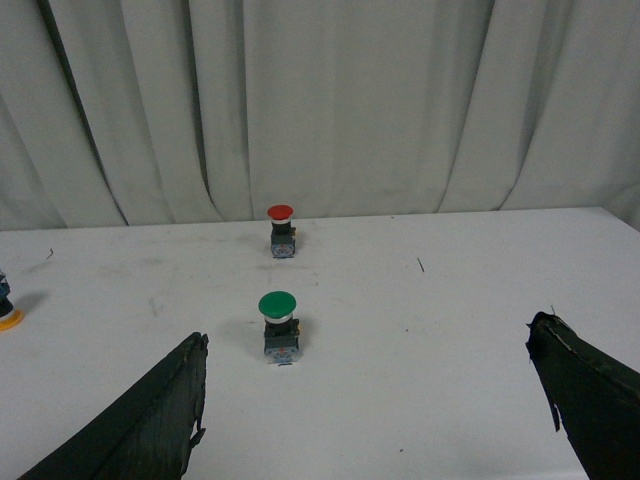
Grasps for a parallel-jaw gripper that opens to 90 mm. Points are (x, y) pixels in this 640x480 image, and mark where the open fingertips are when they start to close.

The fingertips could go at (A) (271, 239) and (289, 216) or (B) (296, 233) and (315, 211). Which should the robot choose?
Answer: A

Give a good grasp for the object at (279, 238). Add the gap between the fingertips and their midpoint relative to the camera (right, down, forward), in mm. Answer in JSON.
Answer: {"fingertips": [[262, 226], [301, 227]], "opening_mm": 60, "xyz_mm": [-58, -27, 604]}

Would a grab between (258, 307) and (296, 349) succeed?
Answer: Yes

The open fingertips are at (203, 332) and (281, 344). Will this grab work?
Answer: No

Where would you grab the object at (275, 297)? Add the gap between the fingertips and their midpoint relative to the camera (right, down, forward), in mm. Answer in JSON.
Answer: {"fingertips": [[252, 326], [308, 324]], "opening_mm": 58, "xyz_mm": [-43, 84, 416]}

